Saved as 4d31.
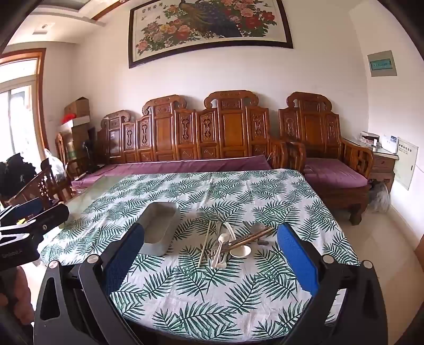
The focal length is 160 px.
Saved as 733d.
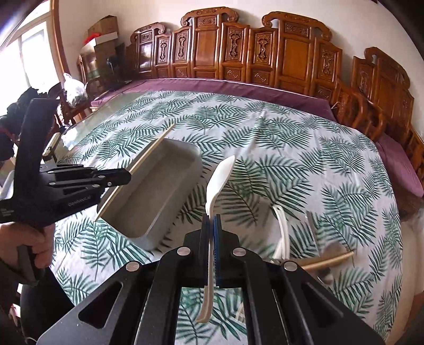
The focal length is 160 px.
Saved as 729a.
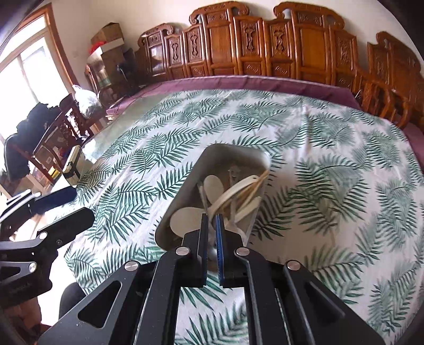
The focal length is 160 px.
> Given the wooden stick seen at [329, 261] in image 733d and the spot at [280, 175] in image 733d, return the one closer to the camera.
The wooden stick seen at [329, 261] in image 733d, it seems.
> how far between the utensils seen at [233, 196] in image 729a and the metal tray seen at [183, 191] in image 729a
0.080 metres or so.
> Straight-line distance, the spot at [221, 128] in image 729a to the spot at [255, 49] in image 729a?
I get 0.966 metres.
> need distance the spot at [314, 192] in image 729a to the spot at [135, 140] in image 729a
They're about 0.511 metres apart.
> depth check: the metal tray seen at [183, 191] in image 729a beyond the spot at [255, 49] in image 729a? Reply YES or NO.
NO.
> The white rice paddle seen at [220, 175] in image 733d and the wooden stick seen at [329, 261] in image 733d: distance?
About 0.222 metres.
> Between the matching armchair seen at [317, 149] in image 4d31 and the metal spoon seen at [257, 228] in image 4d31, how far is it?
They're about 1.331 metres apart.
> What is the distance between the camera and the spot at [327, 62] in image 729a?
Its depth is about 0.667 metres.
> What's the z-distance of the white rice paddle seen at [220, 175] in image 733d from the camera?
Around 0.146 metres.
